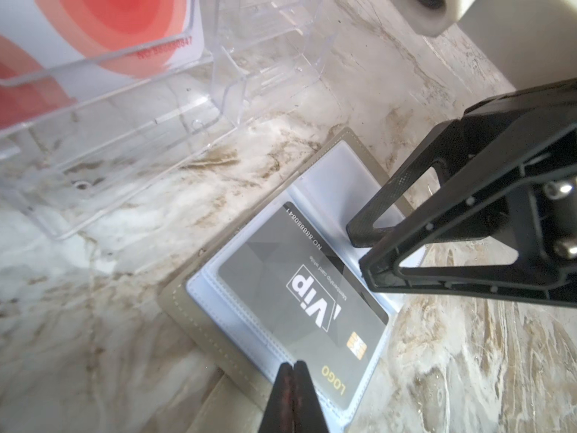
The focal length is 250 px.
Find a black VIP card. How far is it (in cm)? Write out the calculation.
Pixel: (285, 273)
Endpoints: (251, 235), (366, 365)
Span in the image = √((366 - 251)² + (365 - 235)²) = 174 px
Real span ≈ 8.7 cm
Distance = focal length × real span / span in the image = 250 × 8.7 / 174 = 12.5 cm
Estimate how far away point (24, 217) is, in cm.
9.1
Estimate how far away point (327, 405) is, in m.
0.114
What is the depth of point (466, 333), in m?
0.187
